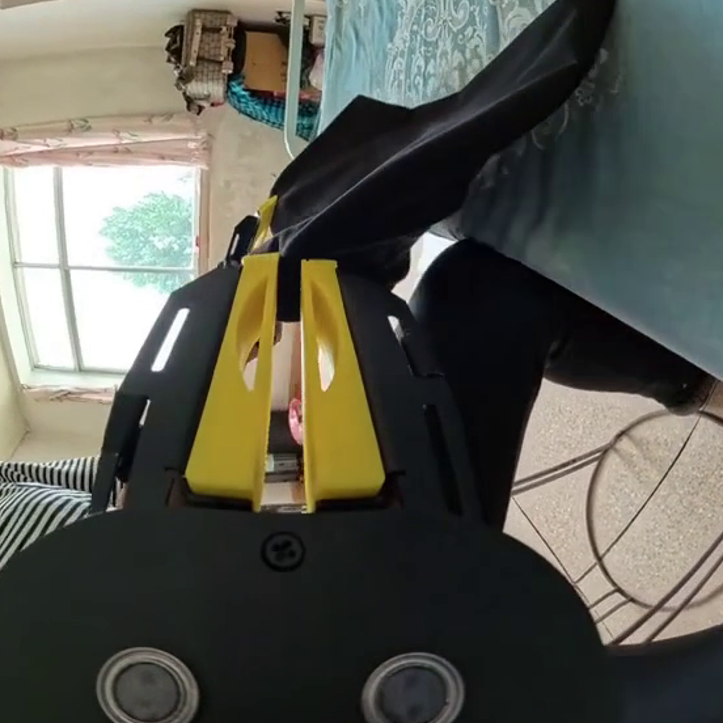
A string stretched from the spot at pixel x=139, y=127 to the spot at pixel x=4, y=273 would measure 2.00 m.
The vector from the spot at pixel x=143, y=49 to the spot at pixel x=222, y=214 has a length of 1.47 m.
The distance from the camera to the spot at pixel x=97, y=102 is 1.75 m.
From the lens, the spot at pixel x=139, y=127 is about 1.93 m away.
